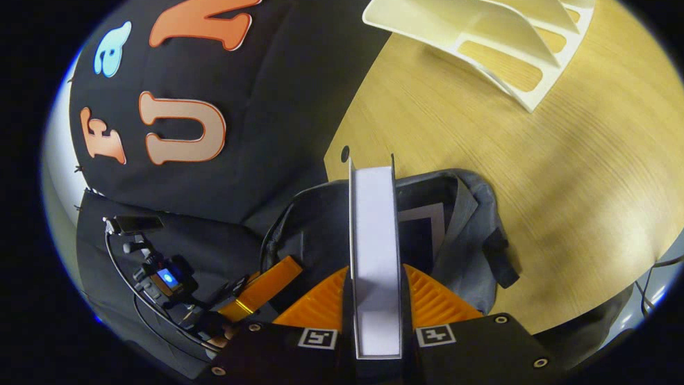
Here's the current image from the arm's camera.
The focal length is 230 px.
The spot at pixel (321, 67) sits 0.538 meters from the camera.
Looking through the camera, the open schoolbag at pixel (471, 215) is about 0.247 meters away.
The distance from the camera to the spot at pixel (318, 331) is 0.072 meters.
The distance between the lens and the spot at pixel (538, 241) is 0.194 meters.
From the viewpoint of this photo, the spot at pixel (238, 134) is 0.650 meters away.
In this image, the depth of the spot at pixel (398, 67) is roughly 0.461 meters.
The spot at pixel (246, 54) has a depth from the camera of 0.432 meters.
The spot at pixel (519, 123) lies at roughly 0.216 meters from the camera.
